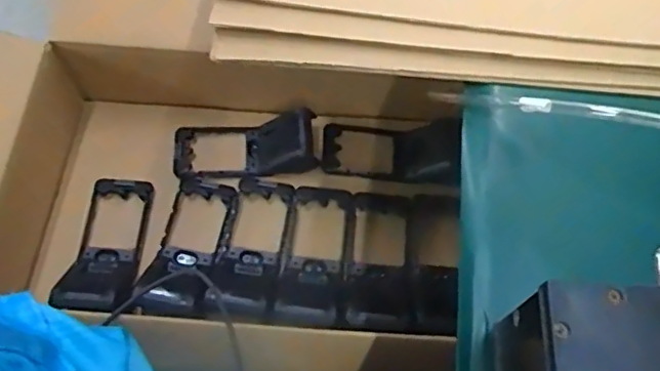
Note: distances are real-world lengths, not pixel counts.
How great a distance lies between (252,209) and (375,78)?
0.23m

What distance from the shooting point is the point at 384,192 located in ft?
2.45

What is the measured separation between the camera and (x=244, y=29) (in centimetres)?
45.9

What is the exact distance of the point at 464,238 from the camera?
0.41 metres

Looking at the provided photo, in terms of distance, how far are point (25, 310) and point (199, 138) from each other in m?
0.43

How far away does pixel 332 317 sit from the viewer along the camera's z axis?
62.9 cm

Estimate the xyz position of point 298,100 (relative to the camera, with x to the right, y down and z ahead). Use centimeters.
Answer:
(-4.1, -11.2, 78.8)

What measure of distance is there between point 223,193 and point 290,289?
0.16m

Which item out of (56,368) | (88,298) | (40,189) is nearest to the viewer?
(56,368)

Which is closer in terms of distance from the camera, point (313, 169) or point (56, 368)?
point (56, 368)

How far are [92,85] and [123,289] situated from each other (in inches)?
11.37

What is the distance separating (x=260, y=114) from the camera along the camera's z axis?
80.3cm

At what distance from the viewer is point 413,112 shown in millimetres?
788

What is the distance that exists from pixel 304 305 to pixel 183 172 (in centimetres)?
24.7

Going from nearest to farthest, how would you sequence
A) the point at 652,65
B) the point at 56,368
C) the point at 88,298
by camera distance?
the point at 56,368
the point at 652,65
the point at 88,298

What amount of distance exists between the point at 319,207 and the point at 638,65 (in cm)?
40.0

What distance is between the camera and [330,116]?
31.45 inches

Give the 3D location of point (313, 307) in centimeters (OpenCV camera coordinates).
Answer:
(-1.8, 13.1, 63.8)

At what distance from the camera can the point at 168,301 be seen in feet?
2.10

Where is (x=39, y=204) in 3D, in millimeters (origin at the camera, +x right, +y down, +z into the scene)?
(-352, 23, 721)

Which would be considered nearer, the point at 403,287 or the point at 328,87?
the point at 403,287

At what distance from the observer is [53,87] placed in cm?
77.7

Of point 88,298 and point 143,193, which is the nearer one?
point 88,298
